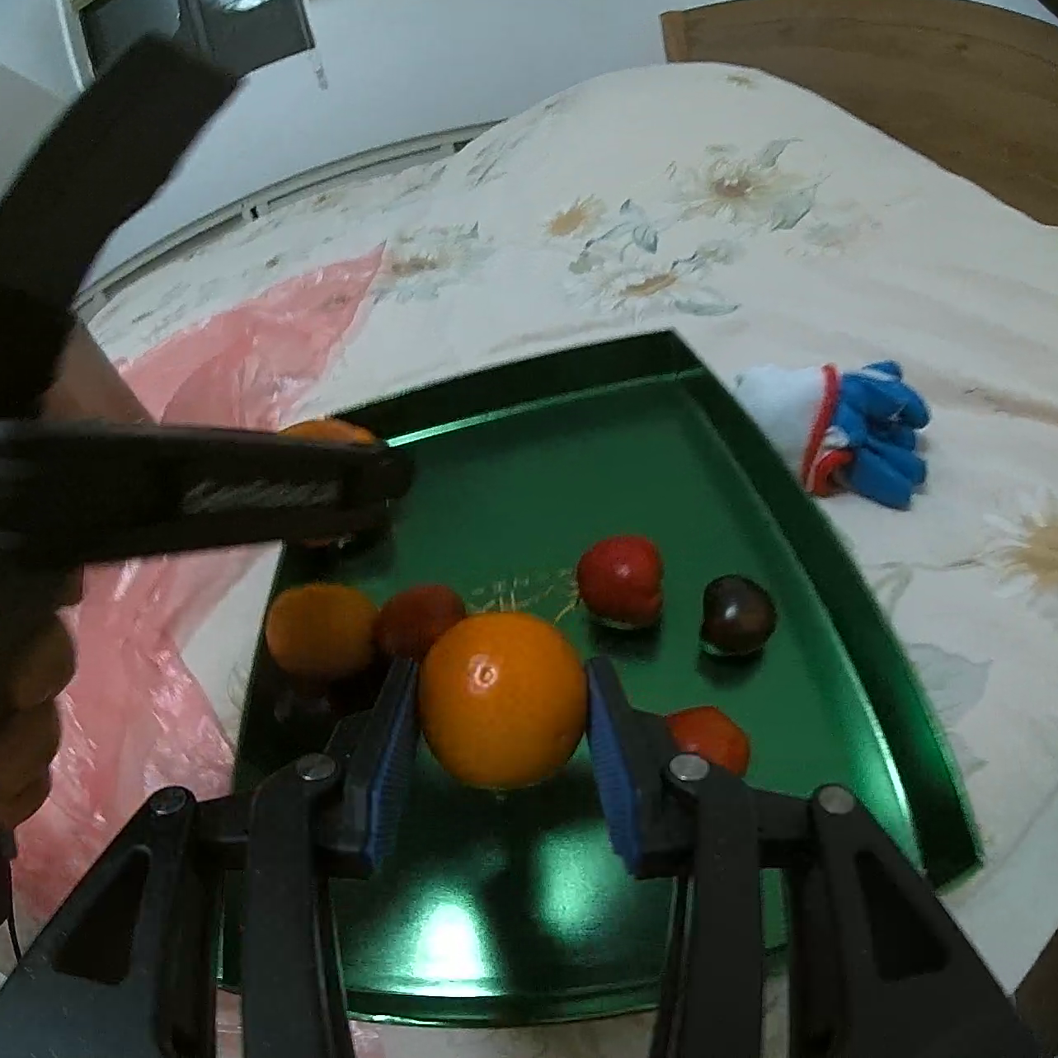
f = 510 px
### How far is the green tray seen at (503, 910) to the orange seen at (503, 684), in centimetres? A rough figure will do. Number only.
9

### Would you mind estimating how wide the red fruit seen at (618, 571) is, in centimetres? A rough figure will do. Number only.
3

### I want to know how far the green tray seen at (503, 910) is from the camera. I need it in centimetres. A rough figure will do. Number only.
12

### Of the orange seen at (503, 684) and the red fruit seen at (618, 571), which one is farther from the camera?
red fruit

